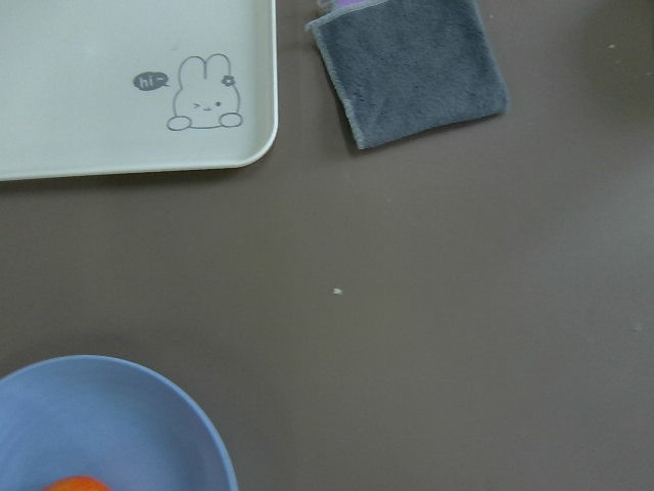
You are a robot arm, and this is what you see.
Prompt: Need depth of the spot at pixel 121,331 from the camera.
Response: 35.5 centimetres

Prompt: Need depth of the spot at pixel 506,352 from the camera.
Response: 34.1 centimetres

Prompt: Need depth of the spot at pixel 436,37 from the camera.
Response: 36.8 centimetres

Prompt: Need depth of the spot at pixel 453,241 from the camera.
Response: 35.5 centimetres

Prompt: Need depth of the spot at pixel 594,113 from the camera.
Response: 36.5 centimetres

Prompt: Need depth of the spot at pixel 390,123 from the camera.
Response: 35.4 centimetres

